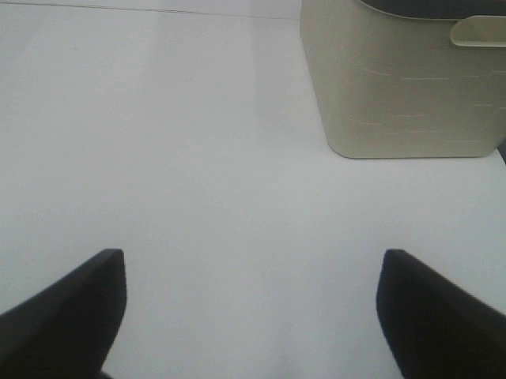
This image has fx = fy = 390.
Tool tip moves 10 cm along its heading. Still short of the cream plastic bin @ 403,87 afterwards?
Yes
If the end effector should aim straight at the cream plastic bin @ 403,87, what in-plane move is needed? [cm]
Right: 15.6 cm, then up: 1.3 cm
